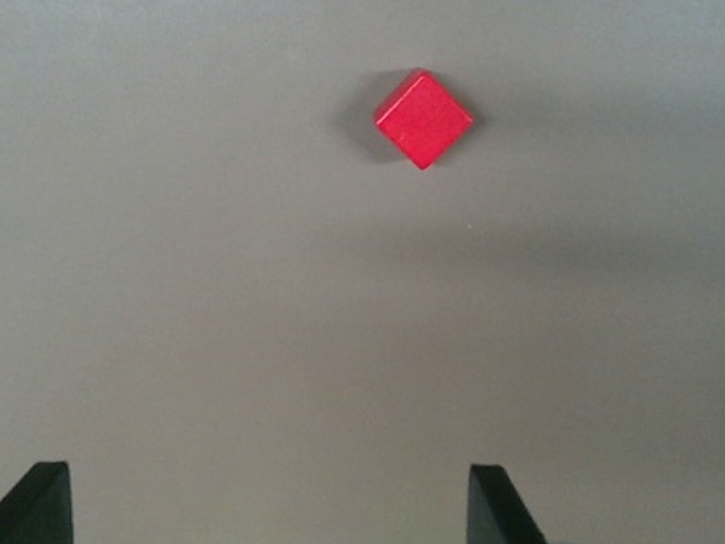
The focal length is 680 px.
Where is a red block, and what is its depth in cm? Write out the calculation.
Location: (421, 119)
Opposite edges: (394, 90), (449, 146)
Size in pixels = √((449 − 394)² + (146 − 90)²) = 78 px
Physical size ≈ 5.4 cm
Distance from the camera = focal length × physical size ÷ size in pixels = 680 × 5.4 ÷ 78 = 47.1 cm
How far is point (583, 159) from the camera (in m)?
0.515
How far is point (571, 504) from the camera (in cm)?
61.6
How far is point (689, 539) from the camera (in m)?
0.621
